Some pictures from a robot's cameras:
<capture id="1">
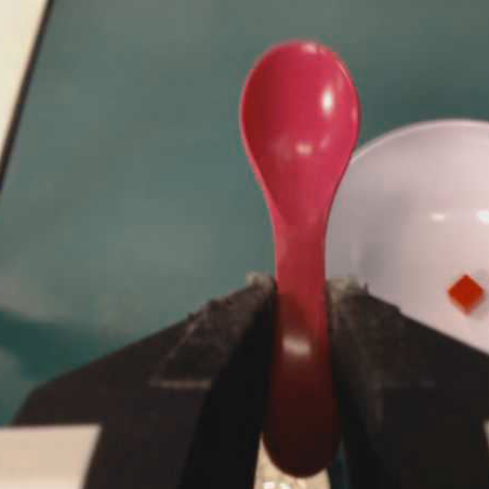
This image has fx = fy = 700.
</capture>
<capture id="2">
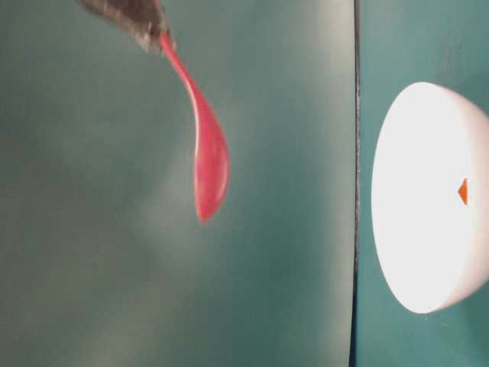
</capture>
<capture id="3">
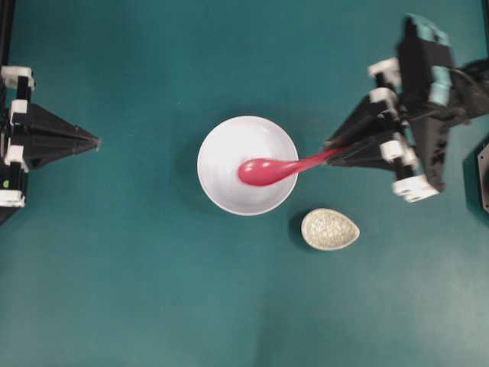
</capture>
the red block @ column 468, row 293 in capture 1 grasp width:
0.017 meters
